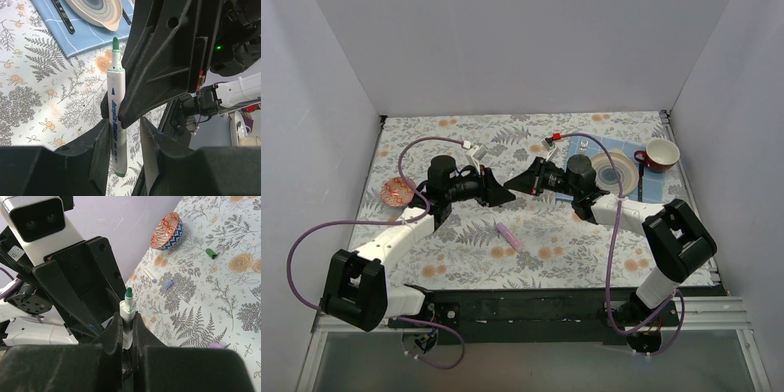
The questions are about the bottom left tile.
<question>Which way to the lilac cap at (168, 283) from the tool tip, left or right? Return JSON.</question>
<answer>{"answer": "right"}</answer>
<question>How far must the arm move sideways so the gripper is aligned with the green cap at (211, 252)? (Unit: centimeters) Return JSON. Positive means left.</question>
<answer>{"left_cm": -18}</answer>
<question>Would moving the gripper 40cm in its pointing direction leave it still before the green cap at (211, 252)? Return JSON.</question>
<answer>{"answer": false}</answer>
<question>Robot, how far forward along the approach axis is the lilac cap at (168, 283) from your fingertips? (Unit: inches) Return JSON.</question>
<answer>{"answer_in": 9}</answer>
